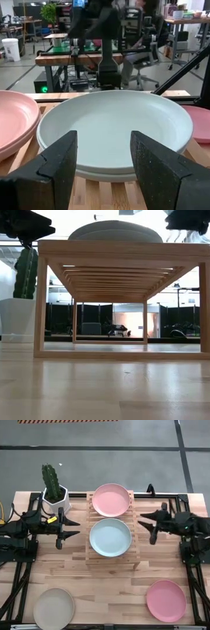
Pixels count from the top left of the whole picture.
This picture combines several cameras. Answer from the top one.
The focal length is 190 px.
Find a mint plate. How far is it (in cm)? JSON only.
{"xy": [107, 173], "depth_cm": 17.1}
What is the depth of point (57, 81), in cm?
211.4
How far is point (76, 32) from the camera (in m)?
0.364
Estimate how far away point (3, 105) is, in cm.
34.7
